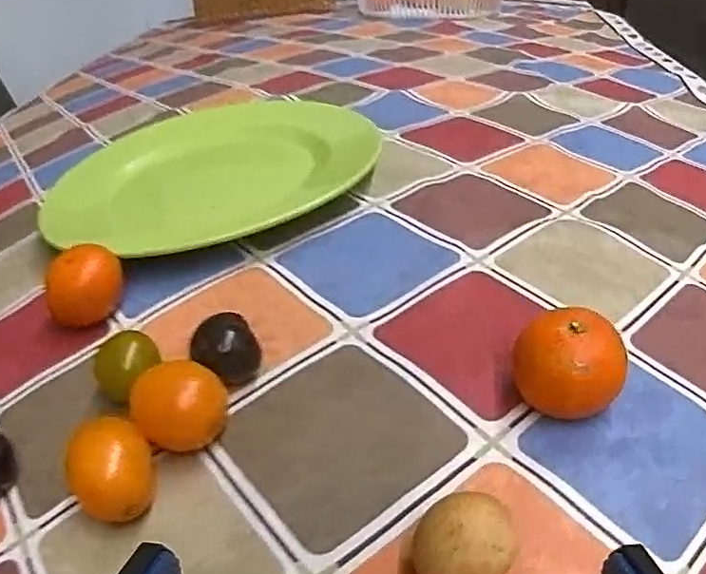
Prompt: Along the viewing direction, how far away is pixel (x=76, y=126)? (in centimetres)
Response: Maybe 56.2 cm.

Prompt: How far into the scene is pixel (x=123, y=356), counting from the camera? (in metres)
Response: It's 0.209 m away.

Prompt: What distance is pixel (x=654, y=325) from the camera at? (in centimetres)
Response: About 23.3 cm from the camera.

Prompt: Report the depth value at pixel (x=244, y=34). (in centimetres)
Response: It's roughly 85.8 cm from the lens.

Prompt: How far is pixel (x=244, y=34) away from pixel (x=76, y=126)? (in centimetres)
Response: Just about 38.9 cm.

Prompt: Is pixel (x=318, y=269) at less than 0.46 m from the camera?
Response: yes

